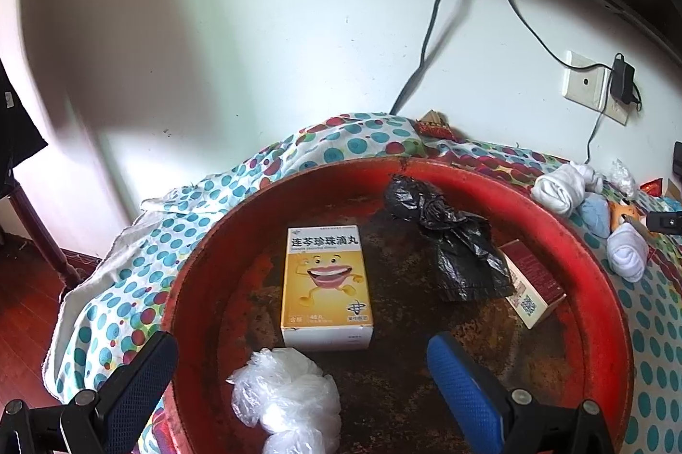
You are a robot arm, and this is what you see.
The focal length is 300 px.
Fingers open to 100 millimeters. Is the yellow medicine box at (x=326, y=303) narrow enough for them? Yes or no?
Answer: yes
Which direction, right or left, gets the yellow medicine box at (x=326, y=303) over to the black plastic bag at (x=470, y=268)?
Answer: right
